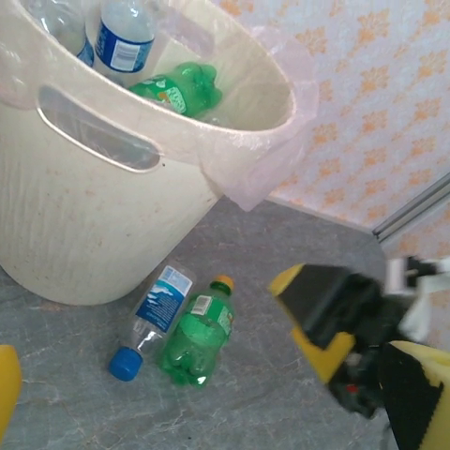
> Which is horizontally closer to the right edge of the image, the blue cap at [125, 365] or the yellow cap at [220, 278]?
the yellow cap
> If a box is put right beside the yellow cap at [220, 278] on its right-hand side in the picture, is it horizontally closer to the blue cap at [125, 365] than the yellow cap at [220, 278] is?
no
